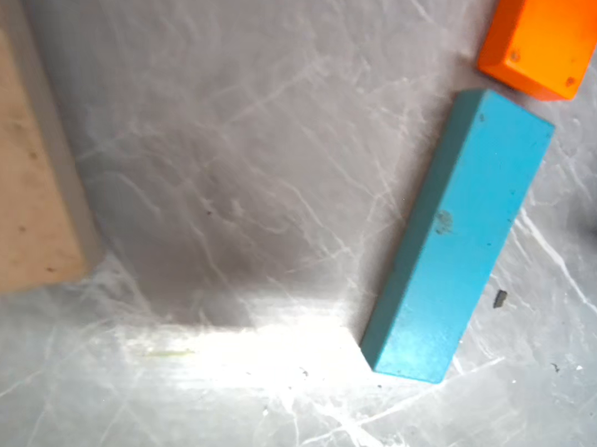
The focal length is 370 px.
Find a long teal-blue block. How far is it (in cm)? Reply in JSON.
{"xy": [493, 143], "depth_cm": 11.2}
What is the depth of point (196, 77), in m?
0.099
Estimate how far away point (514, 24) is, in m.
0.103
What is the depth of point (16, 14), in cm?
8.3
